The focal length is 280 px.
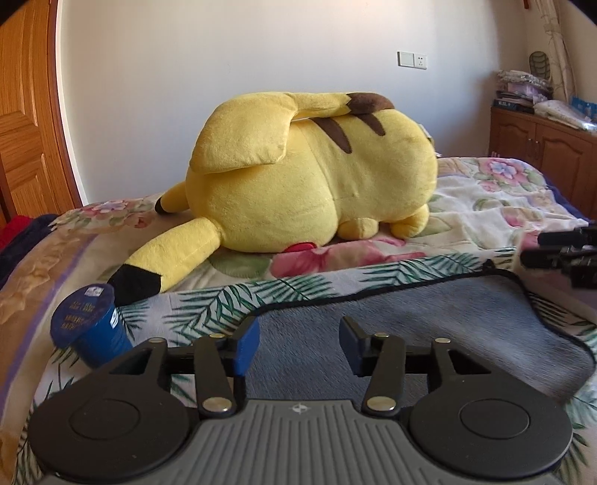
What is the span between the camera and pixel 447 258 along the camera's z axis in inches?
11.63

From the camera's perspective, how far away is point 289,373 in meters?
0.18

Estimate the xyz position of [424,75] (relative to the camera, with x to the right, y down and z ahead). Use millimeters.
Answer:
(619, -924, 1071)

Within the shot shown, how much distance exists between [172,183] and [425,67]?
141.4 centimetres

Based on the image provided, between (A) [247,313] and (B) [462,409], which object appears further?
(A) [247,313]

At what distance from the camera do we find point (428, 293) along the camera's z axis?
239 millimetres

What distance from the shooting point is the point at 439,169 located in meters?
0.60

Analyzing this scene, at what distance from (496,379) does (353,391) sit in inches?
4.50

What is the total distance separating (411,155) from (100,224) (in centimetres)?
56.3

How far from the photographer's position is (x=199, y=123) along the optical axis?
1.11m

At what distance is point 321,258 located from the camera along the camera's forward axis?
1.111ft

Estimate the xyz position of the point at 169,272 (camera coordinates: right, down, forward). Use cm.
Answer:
(-14.1, 1.4, 27.5)

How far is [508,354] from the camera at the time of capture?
160 mm

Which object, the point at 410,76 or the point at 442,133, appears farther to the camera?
the point at 442,133

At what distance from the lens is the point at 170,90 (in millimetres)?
1001

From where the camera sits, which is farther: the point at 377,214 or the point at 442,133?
the point at 442,133

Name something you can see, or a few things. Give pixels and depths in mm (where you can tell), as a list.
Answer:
- towel (429,321): 207 mm
- wooden cabinet (541,145)
- blue tub (89,331): 148 mm
- floral bedspread (485,209): 461 mm
- big yellow plush (317,175): 333 mm
- palm-leaf cloth (231,299): 262 mm

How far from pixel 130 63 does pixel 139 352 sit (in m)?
1.45
